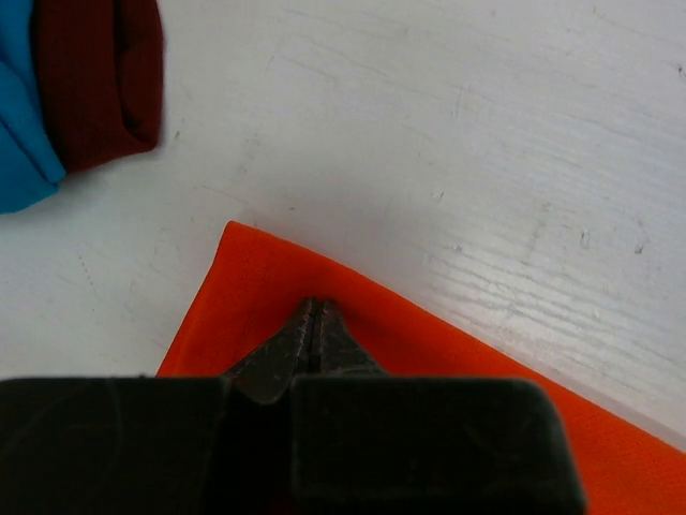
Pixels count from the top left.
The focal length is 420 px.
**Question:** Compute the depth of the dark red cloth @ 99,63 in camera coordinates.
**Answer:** Around 0.145 meters

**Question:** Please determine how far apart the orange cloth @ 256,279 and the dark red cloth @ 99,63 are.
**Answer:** Around 0.093 meters

